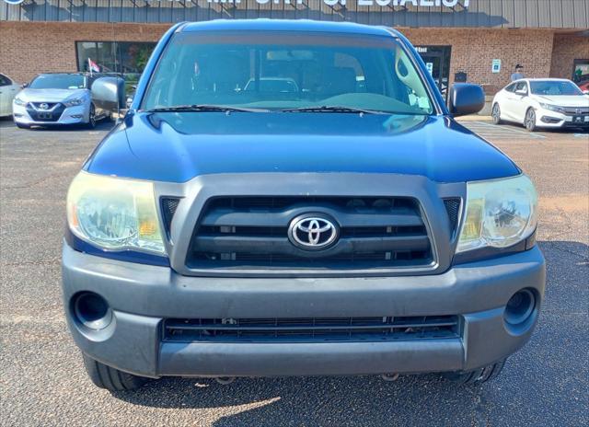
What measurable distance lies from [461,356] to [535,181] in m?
6.74

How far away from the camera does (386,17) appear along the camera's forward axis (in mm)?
19703

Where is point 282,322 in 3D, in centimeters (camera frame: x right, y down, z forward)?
(-5, 41, 201)

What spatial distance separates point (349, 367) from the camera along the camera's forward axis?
2002 mm

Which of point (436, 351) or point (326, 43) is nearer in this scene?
point (436, 351)

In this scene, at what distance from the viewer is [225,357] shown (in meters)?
1.95

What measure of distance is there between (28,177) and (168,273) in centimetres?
686

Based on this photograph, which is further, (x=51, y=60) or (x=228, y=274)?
(x=51, y=60)

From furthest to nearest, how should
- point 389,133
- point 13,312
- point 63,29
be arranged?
1. point 63,29
2. point 13,312
3. point 389,133

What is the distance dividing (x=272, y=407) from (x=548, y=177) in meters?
7.26

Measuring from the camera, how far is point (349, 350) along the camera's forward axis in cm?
199

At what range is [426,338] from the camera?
2.04m

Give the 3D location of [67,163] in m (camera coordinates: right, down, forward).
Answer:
(-3.82, -0.84, 9.00)

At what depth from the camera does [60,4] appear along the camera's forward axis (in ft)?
63.3

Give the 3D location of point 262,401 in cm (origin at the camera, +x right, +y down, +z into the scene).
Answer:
(-16, 92, 262)

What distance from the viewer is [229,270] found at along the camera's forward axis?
6.53ft

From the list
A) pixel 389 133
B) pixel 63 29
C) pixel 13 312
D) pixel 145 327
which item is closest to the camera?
pixel 145 327

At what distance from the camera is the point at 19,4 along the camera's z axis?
19.2 meters

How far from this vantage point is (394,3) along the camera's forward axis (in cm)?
1955

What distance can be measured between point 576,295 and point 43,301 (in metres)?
3.76

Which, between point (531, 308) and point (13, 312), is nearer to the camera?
point (531, 308)

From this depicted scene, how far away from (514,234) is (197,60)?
221 cm

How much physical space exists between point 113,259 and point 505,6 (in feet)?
70.4
